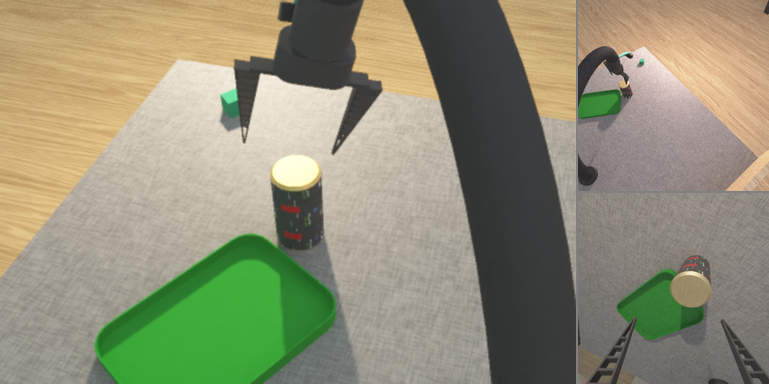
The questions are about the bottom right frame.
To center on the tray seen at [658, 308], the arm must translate left.
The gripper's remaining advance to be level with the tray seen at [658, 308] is 17.4 centimeters.
